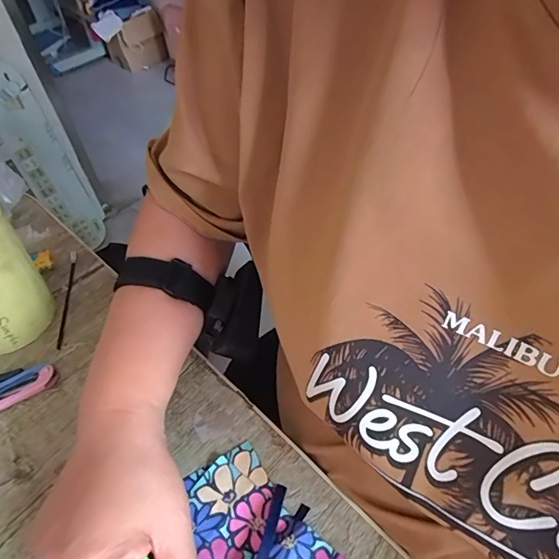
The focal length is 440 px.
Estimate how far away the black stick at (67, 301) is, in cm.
39.7
